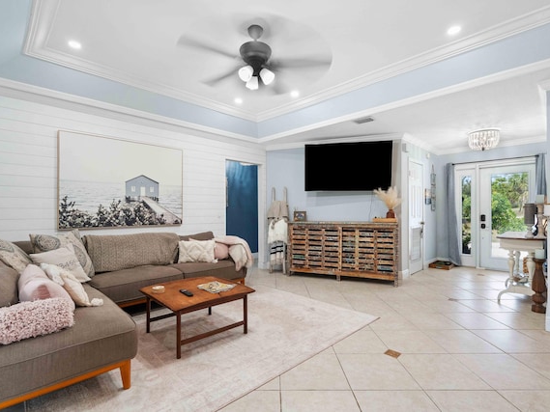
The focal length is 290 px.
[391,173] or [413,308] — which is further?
[391,173]

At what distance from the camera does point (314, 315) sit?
3268 mm

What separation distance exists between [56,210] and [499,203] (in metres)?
7.30

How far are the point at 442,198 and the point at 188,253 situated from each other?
5524 mm

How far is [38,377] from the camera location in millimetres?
1602

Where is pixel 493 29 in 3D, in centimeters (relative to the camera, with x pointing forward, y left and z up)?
(264, -200, 162)

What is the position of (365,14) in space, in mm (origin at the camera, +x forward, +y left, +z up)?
(2483, -782, 1648)

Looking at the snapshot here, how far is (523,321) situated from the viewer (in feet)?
10.2

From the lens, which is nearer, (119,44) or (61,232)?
(119,44)

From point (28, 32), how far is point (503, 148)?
24.0 ft

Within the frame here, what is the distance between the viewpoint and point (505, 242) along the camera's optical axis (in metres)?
3.84

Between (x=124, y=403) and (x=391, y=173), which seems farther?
(x=391, y=173)

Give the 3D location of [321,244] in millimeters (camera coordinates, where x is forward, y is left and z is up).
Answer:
(5047, -811, -677)

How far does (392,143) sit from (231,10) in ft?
11.6

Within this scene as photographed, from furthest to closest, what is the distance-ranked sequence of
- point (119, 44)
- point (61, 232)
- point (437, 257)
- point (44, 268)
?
point (437, 257) → point (61, 232) → point (119, 44) → point (44, 268)

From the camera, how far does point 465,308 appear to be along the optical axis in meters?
3.51

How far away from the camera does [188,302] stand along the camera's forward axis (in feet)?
7.97

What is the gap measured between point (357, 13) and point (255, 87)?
1.09 meters

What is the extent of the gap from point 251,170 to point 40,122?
4.40m

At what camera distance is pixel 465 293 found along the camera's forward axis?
4.11 meters

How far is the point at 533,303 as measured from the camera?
3.48 m

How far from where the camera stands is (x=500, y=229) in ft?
18.4

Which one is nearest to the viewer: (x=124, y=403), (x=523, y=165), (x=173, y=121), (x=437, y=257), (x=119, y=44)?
(x=124, y=403)
